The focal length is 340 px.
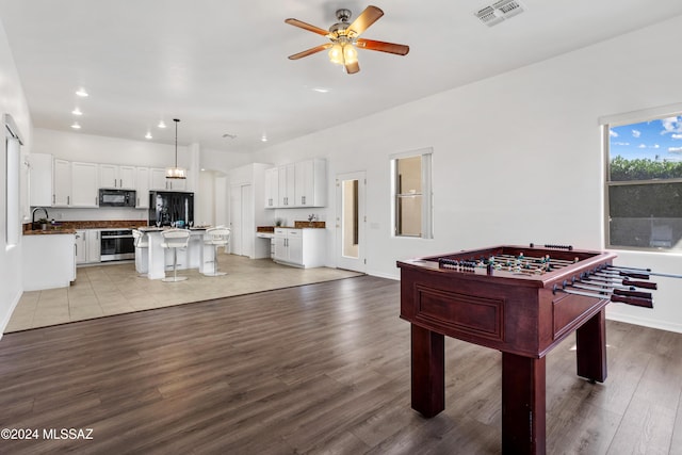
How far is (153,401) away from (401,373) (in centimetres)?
168

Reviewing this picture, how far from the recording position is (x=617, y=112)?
3744 millimetres

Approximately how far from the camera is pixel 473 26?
3.52 metres

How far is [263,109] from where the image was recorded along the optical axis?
627 centimetres

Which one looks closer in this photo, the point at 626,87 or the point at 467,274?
the point at 467,274

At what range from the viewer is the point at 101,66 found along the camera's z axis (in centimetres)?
445

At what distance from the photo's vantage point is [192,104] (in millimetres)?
5980

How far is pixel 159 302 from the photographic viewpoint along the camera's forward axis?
4590 millimetres

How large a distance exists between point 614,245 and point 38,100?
28.4ft

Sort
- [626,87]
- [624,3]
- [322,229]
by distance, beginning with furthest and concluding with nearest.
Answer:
[322,229], [626,87], [624,3]

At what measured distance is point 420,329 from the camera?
6.58 ft

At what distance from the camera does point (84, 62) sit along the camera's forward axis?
4328 millimetres

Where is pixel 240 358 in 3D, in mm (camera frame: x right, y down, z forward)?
(-828, 1078, 2828)

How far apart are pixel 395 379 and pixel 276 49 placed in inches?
146

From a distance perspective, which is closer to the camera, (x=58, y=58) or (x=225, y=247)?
(x=58, y=58)

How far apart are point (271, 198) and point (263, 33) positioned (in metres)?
5.66

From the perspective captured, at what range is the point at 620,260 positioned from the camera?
380 centimetres

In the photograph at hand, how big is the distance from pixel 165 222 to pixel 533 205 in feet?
26.7

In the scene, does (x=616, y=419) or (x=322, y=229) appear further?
(x=322, y=229)

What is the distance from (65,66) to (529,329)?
19.2 ft

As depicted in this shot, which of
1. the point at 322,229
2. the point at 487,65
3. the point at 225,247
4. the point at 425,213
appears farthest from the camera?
the point at 225,247

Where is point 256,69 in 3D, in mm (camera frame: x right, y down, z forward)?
(-1127, -2098, 4574)

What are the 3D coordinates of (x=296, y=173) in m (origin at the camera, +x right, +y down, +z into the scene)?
(-1.05, -1.29, 8.17)
